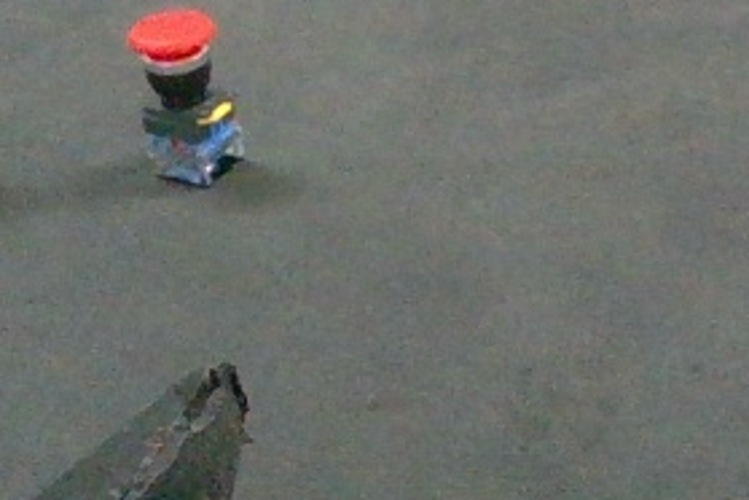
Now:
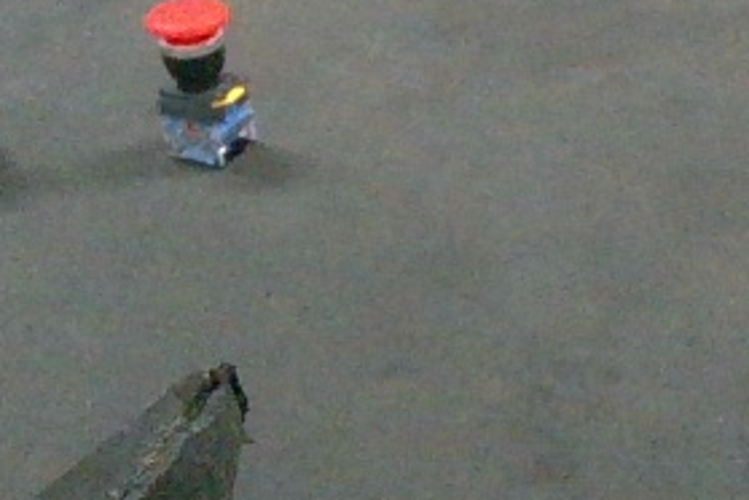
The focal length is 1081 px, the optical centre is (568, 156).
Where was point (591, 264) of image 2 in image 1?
[590, 286]
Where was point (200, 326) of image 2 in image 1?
[184, 353]
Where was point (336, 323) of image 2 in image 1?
[326, 350]
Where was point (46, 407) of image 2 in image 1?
[24, 440]
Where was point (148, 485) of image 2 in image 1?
on the gripper
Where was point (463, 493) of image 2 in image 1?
out of view
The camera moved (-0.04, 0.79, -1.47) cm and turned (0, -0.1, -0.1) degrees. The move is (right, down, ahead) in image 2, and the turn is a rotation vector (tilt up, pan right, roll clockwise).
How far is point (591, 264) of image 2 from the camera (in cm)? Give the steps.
In image 1: (590, 286)
Lens distortion: small
Corrected for the turn = (590, 286) rotated by (0, 0.1, 0.1) degrees = (592, 286)
Shift in y = 286 - 264 = 22 px
Pixels from centre = 286 - 156 = 130 px
Depth = (focal length · move down - pixels from centre · move ahead) / shift = (1081 · 0.79 - 130 · (-1.47)) / 22 = (853.99 - (-191.1)) / 22 = 1045.09 / 22 = 47.5 cm
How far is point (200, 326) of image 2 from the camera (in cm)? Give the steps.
In image 1: (184, 353)
Lens distortion: small
Corrected for the turn = (184, 353) rotated by (0, 0.1, 0.1) degrees = (186, 352)
Shift in y = 352 - 326 = 26 px
Pixels from centre = 352 - 156 = 196 px
Depth = (focal length · move down - pixels from centre · move ahead) / shift = (1081 · 0.79 - 196 · (-1.47)) / 26 = (853.99 - (-288.12)) / 26 = 1142.11 / 26 = 43.9 cm
